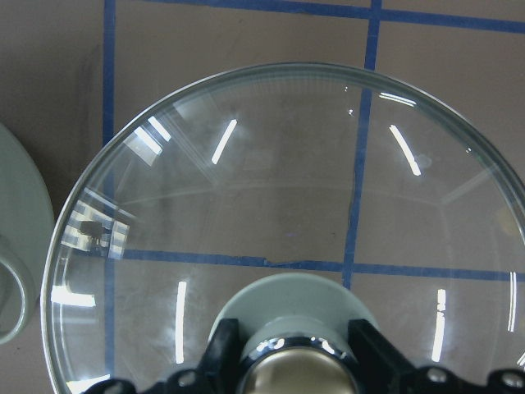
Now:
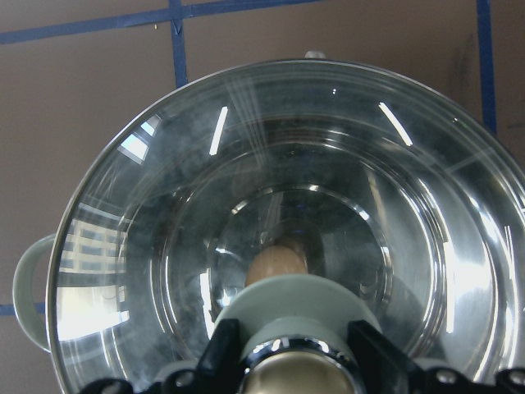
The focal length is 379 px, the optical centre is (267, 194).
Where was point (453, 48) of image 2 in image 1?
[81, 54]
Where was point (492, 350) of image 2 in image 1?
out of view
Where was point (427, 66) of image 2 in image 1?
[59, 66]
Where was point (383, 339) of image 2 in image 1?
on the gripper
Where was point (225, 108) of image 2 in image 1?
out of view
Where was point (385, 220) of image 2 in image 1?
out of view
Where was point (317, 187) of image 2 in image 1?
out of view
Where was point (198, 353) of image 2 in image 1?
out of view
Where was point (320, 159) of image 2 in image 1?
out of view
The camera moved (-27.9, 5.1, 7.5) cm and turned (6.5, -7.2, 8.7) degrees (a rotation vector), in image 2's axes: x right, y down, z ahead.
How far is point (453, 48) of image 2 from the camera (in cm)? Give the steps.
Match in image 1: (81, 54)
Lens distortion: small
Corrected for the turn = (81, 54) rotated by (-6.5, 7.2, -8.7) degrees = (127, 130)
Parallax in x = 127 - 453 = -326 px
Pixels from centre = 127 - 267 = -140 px
Depth = (focal length * move right - pixels from centre * move ahead) / parallax = (379 * (-27.9) - (-140) * 7.5) / (-326) = (-10574.1 - (-1050)) / (-326) = -9524.1 / (-326) = 29.2 cm
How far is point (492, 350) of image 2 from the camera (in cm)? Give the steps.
Match in image 1: out of view, so can't triangulate
Depth by eye ~ 19.4 cm
